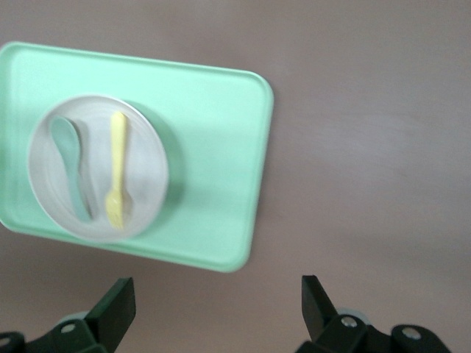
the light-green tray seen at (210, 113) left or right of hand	left
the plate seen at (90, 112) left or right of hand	left
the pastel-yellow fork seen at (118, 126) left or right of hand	left
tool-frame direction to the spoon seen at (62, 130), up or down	up
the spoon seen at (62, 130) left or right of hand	left
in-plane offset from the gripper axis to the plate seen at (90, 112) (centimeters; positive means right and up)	-18.6, 12.2
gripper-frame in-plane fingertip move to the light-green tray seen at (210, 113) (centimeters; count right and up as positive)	-2.2, 11.8
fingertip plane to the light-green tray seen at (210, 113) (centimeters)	22.1
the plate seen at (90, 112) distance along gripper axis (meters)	0.238
